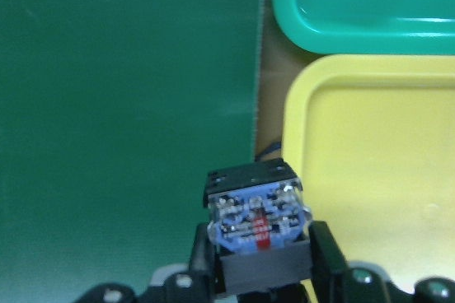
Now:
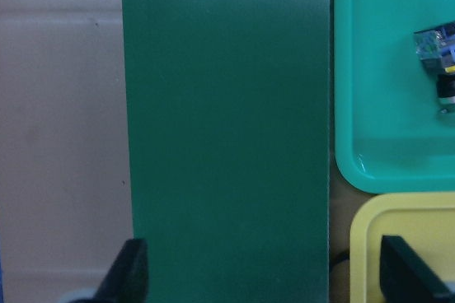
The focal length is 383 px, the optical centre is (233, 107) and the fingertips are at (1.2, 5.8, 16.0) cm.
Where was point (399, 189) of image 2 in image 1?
[351, 50]
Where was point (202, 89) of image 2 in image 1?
out of view
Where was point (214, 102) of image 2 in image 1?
out of view
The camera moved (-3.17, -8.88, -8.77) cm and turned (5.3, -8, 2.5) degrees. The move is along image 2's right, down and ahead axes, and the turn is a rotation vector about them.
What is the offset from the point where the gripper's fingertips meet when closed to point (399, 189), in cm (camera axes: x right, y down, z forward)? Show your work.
In image 1: (351, 50)
Lens distortion: small
With the camera's turn undone = (351, 50) rotated by (-5.3, 8, -2.5) degrees = (409, 77)
Parallax in y = 77 − 189 = -112 px
Pixels from centre = 77 − 107 = -30 px
Depth = (focal length × move down − pixels from centre × move ahead) ÷ parallax = (383 × (-8.88) − (-30) × (-8.77)) ÷ (-112) = (-3401.04 − 263.1) ÷ (-112) = -3664.14 ÷ (-112) = 32.7 cm
Right of the camera = (x − centre x) × depth ÷ focal length = (399 − 233) × 32.7 ÷ 383 = 14.2 cm
Down from the camera = (y − centre y) × depth ÷ focal length = (189 − 107) × 32.7 ÷ 383 = 7.0 cm
Offset = (right, down, depth) − fingertips = (14.2, 7.0, 32.7) − (1.2, 5.8, 16.0) = (13.0, 1.2, 16.7) cm
If I closed now, would that point be between the fingertips? no
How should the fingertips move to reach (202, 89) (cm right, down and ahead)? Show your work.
In image 1: out of view, so can't triangulate
Estimated depth ≈ 27.8 cm
Right of the camera = (x − centre x) × depth ÷ focal length = (202 − 233) × 27.8 ÷ 383 = -2.3 cm
Down from the camera = (y − centre y) × depth ÷ focal length = (89 − 107) × 27.8 ÷ 383 = -1.3 cm
Offset = (right, down, depth) − fingertips = (-2.3, -1.3, 27.8) − (1.2, 5.8, 16.0) = (-3.5, -7.1, 11.8) cm
If I closed now, would that point be between the fingertips? no
